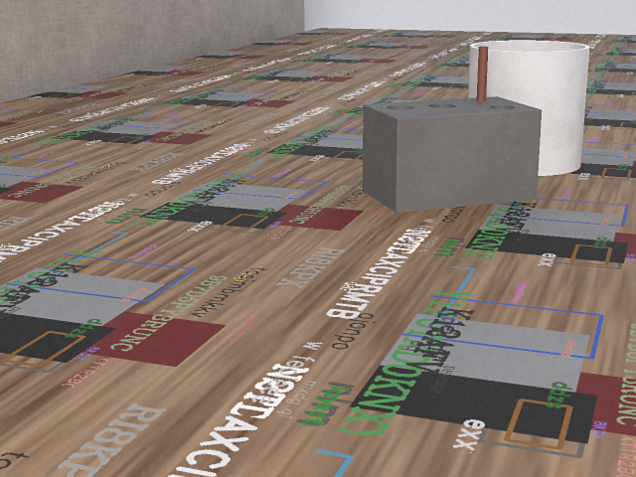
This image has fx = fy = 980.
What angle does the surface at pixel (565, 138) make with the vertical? 0 degrees
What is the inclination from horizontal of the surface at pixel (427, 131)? 90 degrees
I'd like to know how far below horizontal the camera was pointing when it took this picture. 17 degrees
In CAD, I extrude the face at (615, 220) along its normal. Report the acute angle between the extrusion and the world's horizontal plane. 90 degrees
